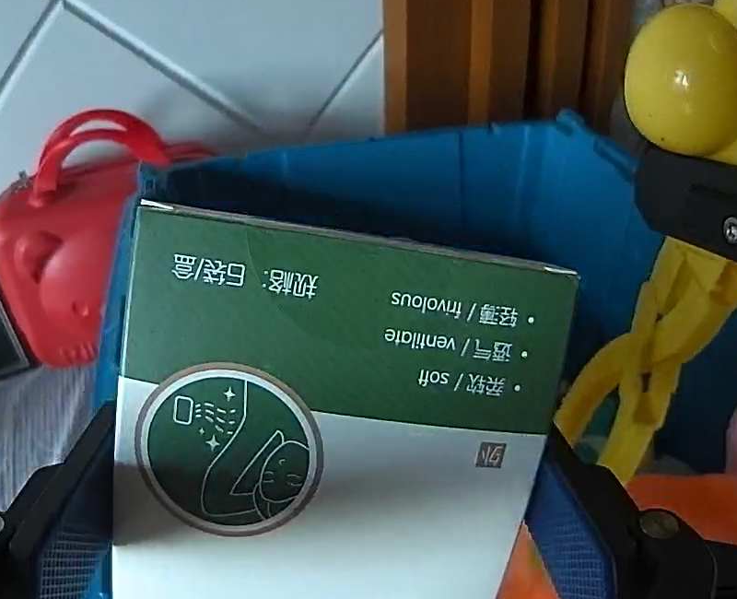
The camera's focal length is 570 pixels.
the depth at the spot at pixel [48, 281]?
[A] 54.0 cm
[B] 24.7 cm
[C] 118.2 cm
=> A
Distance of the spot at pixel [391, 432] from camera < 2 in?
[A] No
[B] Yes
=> A
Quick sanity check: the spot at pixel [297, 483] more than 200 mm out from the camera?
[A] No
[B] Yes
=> A
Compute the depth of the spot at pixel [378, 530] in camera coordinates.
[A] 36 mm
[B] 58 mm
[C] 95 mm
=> C
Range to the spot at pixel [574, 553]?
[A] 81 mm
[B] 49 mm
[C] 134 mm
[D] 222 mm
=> A
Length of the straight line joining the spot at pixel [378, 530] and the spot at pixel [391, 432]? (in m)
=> 0.019 m
